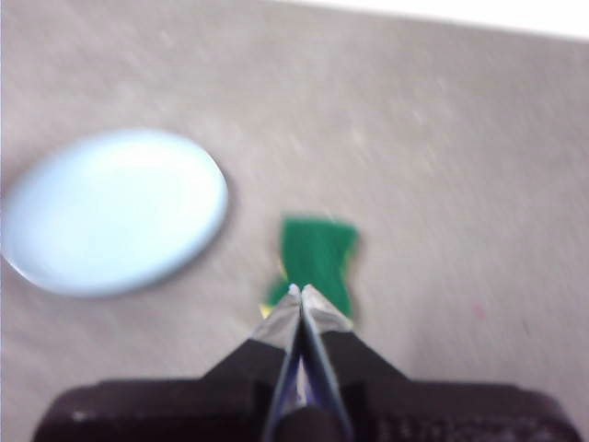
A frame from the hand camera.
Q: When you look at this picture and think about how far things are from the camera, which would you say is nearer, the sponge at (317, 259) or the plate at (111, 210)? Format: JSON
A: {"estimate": "sponge"}
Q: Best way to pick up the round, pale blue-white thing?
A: Grip it by the rim
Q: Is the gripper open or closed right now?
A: It looks closed, with the fingertips together.
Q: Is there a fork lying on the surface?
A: No, there's no fork in view.
